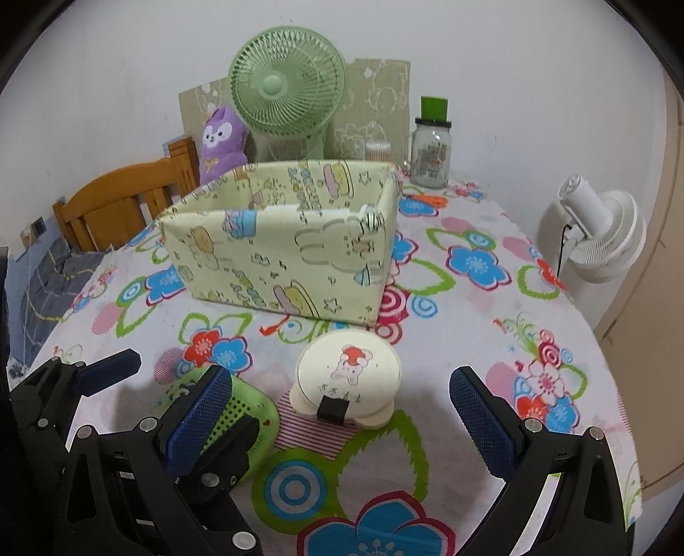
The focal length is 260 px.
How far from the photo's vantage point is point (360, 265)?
172mm

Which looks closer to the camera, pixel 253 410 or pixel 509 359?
pixel 253 410

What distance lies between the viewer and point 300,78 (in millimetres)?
296

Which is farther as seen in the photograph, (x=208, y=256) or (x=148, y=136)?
(x=148, y=136)

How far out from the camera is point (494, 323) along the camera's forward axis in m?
0.206

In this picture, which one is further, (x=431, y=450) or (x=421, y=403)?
(x=421, y=403)

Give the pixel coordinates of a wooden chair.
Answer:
[119, 201]

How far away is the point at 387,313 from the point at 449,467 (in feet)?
0.446

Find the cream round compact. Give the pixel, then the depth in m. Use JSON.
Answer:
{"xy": [347, 377], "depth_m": 0.170}

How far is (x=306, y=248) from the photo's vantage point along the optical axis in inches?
6.72

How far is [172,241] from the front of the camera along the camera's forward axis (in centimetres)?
19.4

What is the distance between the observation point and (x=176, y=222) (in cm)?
17.6

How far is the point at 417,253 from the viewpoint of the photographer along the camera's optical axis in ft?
0.958

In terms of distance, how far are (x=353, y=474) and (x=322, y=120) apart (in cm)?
45.7

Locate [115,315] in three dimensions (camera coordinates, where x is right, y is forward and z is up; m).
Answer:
(-0.276, 0.236, -0.027)

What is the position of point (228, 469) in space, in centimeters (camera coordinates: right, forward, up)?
(-4.4, 8.1, -7.0)

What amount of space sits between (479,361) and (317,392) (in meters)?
0.124

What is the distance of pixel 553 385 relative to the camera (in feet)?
0.495

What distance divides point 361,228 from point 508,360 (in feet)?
0.511

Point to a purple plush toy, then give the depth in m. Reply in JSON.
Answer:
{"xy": [222, 145], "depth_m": 0.482}

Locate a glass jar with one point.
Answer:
(429, 154)

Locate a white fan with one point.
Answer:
(599, 236)

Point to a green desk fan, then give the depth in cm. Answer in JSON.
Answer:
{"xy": [286, 85], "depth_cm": 30.3}
